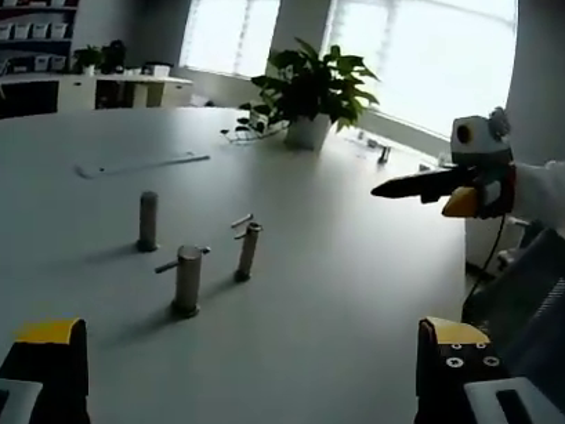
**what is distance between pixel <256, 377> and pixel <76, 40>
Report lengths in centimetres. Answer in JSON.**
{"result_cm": 574.2}

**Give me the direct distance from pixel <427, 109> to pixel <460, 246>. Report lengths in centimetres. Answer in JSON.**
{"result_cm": 205.9}

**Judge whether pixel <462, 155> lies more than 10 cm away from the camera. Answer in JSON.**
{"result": true}

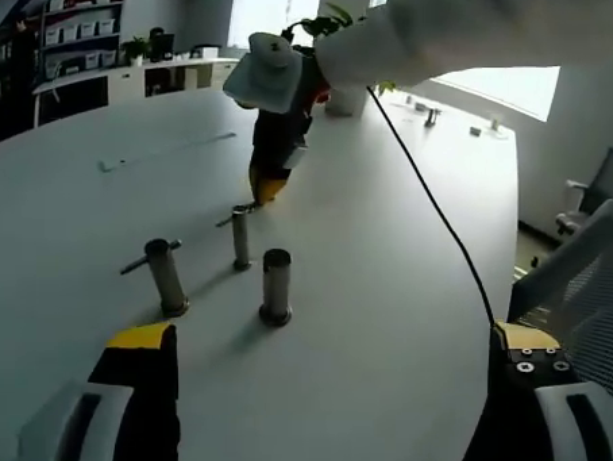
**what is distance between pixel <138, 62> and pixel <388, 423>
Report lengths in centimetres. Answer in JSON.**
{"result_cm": 361.9}

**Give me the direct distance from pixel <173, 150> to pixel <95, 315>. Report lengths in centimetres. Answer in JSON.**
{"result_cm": 37.0}

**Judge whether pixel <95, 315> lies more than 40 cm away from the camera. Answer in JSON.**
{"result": false}

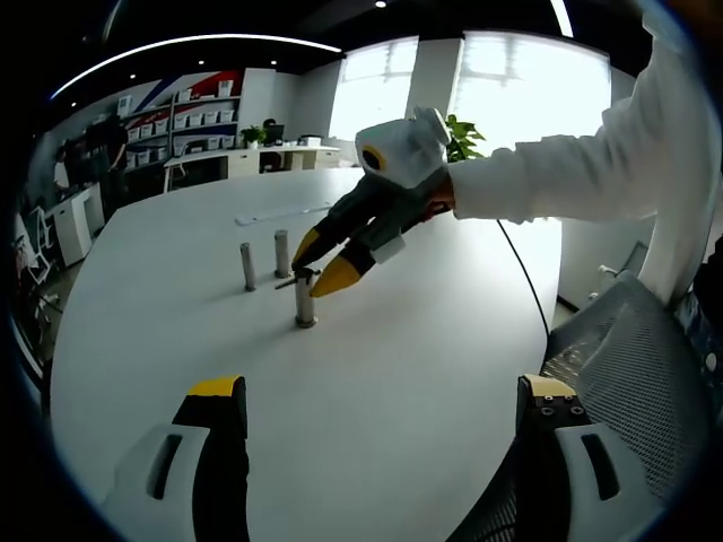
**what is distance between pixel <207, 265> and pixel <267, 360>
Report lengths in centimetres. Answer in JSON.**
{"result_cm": 21.7}

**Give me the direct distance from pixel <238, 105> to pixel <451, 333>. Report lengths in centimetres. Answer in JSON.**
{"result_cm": 574.4}

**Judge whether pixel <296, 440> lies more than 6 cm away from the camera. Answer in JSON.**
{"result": true}

